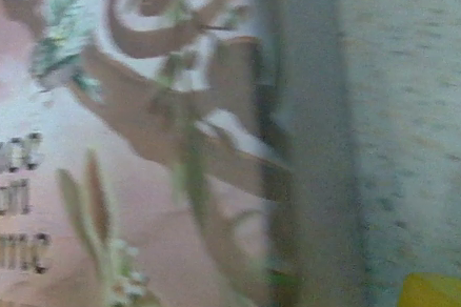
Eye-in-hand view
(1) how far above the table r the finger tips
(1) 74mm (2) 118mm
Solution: (1) 74mm
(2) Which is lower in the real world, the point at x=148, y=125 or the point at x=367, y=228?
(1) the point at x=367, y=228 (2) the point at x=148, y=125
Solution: (1) the point at x=367, y=228
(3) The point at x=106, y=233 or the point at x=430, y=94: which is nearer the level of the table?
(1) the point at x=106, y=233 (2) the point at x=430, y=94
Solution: (2) the point at x=430, y=94
